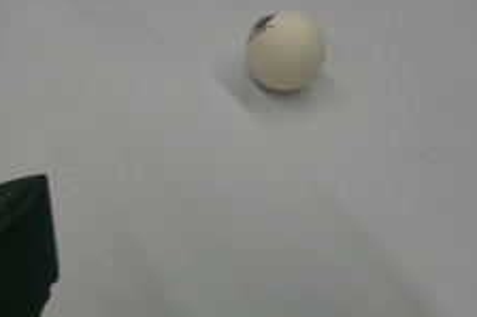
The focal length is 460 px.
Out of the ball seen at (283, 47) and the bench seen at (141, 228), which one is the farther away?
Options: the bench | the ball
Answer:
the ball
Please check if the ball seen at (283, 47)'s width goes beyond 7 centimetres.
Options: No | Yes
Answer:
No
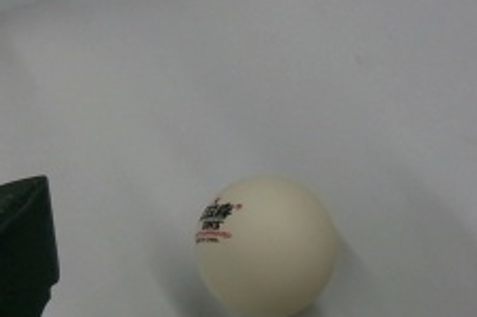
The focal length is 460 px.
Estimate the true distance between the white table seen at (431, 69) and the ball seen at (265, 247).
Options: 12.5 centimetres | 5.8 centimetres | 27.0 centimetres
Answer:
12.5 centimetres
